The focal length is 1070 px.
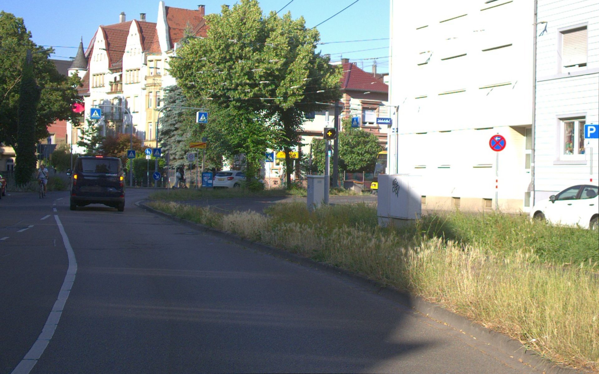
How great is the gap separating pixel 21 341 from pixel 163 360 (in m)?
1.75

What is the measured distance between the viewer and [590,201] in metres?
27.1

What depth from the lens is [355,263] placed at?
15.1 m

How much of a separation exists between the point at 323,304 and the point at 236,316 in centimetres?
121

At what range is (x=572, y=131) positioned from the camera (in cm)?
3601

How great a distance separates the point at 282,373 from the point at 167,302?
15.0 ft

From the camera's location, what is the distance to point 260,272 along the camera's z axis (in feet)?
52.0

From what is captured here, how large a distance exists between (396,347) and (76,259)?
394 inches

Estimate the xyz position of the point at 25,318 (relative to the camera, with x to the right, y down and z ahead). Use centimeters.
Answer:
(-287, 142, 1127)

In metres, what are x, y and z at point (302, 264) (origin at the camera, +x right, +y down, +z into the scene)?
(0.09, 1.31, 17.22)

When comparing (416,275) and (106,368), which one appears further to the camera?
(416,275)

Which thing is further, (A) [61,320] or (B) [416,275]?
(B) [416,275]

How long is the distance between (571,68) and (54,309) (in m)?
27.5

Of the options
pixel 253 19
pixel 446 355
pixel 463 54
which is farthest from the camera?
pixel 253 19

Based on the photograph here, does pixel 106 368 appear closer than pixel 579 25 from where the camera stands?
Yes

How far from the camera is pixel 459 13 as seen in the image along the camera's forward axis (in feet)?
144

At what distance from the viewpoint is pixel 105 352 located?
29.8 feet

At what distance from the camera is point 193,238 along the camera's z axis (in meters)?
24.2

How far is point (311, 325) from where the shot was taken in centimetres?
1041

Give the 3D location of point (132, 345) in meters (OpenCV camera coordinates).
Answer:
(-1.45, 1.42, 9.38)

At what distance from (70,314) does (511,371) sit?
5.16 meters

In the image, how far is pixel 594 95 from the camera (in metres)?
34.5

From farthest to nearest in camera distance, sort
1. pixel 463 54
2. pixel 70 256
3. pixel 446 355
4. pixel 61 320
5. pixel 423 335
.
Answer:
pixel 463 54, pixel 70 256, pixel 61 320, pixel 423 335, pixel 446 355
